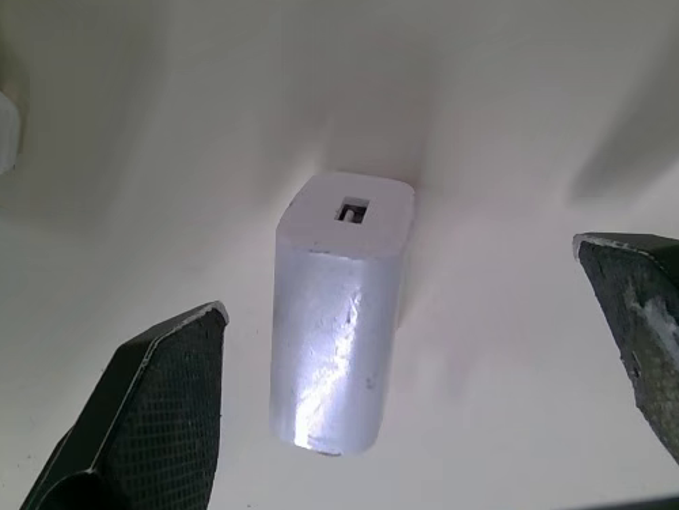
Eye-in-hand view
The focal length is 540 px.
I'm trying to figure out how much farther back pixel [499, 210] is than the spot near [334, 317]. Any idea (centimeters)? Number only.
2
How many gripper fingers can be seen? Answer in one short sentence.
Two gripper fingers can be seen.
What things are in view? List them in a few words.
White block-like object, black gripper fingers, pale surface, part of another white object
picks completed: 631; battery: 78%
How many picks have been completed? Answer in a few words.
631 picks
Pixel [678, 347] or pixel [473, 289], which one's closer?
pixel [678, 347]
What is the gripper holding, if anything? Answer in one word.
Nothing
